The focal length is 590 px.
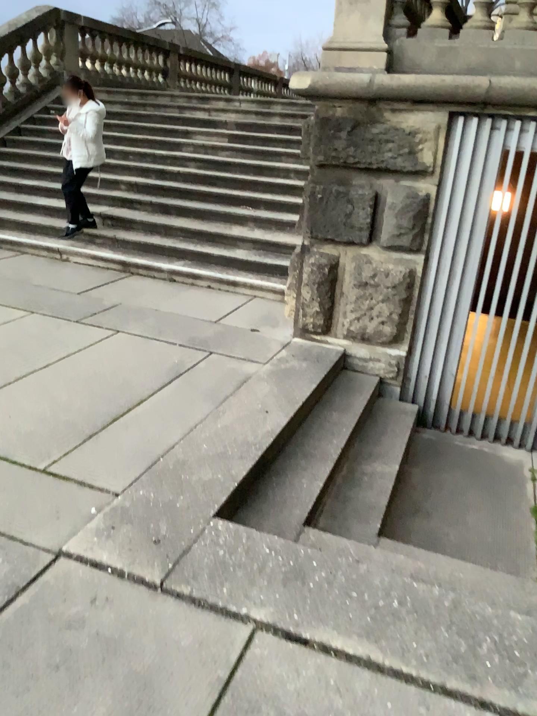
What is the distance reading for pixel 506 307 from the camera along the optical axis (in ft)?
12.7

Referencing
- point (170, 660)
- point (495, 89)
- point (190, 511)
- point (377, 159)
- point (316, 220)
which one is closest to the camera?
point (170, 660)

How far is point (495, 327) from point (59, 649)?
324cm

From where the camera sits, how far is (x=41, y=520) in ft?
7.41

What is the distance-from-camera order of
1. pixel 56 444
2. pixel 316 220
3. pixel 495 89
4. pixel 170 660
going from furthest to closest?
1. pixel 316 220
2. pixel 495 89
3. pixel 56 444
4. pixel 170 660

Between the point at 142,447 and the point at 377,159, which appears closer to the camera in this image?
the point at 142,447

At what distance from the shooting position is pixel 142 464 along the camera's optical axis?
2672 mm

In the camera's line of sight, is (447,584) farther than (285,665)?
Yes

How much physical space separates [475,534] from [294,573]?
1545 millimetres

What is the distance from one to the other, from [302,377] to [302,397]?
10.4 inches

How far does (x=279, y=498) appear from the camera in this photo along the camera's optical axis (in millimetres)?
2742

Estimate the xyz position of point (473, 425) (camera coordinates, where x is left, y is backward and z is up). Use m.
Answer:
(-1.47, -4.24, -0.54)

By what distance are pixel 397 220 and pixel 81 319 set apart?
2.38 meters

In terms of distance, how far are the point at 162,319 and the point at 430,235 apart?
2.08m

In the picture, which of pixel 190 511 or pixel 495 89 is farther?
pixel 495 89

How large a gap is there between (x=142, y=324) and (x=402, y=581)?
292 centimetres

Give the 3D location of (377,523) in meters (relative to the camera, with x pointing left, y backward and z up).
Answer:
(-0.55, -2.95, -0.86)

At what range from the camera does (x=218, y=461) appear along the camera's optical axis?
108 inches

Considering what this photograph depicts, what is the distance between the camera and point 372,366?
4.25m

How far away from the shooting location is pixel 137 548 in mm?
2146

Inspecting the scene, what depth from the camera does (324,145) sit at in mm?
3898

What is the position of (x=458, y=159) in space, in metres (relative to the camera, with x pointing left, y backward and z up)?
(-1.21, -3.76, 1.21)

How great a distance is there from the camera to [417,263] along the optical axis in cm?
394
